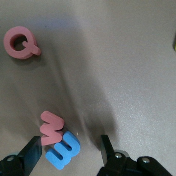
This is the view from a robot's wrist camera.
- gripper tip distance to the red w-shaped letter at pixel <51, 128>: 3.1 centimetres
- jaw tip to the blue letter at pixel <63, 150> distance: 1.8 centimetres
